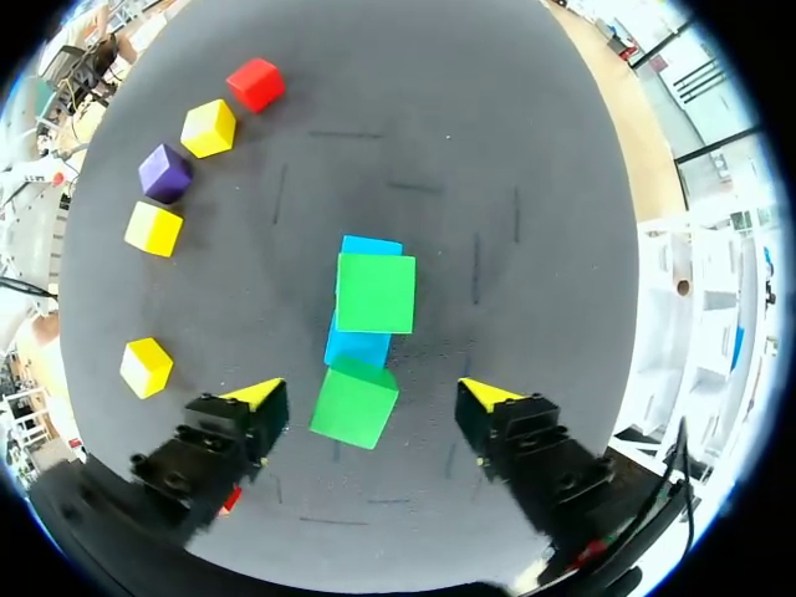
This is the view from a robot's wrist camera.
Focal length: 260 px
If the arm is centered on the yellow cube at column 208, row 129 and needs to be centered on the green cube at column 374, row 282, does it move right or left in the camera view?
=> Right.
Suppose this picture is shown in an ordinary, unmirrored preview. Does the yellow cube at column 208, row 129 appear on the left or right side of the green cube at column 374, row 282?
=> Left.
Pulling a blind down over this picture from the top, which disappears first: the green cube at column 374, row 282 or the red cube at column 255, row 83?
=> The red cube.
